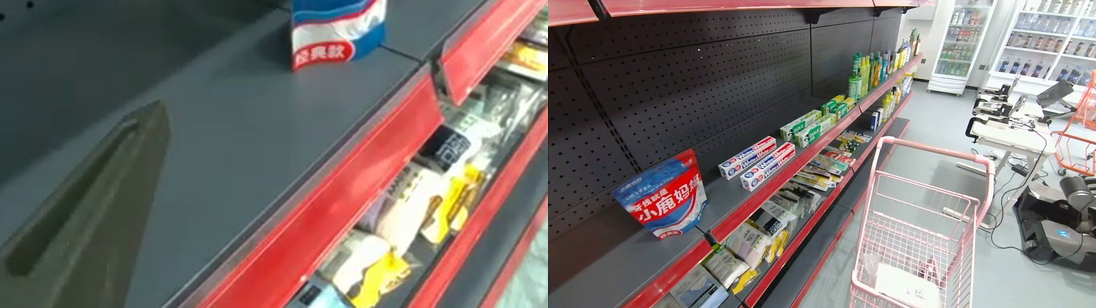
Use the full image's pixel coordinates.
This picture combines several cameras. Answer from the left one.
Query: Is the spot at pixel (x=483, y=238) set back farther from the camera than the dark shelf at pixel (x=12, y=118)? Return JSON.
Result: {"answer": true}
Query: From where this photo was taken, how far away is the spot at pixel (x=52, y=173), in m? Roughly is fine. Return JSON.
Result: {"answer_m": 0.34}
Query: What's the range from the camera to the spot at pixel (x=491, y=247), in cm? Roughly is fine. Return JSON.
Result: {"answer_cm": 118}
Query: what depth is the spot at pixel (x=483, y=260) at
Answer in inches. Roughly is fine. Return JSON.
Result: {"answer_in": 46}
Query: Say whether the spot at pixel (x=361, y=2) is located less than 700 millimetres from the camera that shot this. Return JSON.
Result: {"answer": true}
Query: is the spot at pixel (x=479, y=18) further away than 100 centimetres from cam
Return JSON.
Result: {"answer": false}
